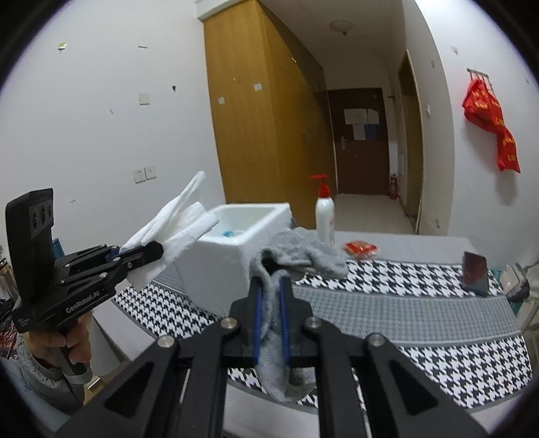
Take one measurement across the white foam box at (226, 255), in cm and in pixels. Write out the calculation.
Actual size ≈ 24.1 cm
Endpoints: (193, 303), (263, 203)
Apparent size = sqrt((263 - 193)^2 + (303 - 203)^2) = 122 px
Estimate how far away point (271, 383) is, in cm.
8.5
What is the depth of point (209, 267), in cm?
30.1
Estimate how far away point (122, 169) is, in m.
0.970
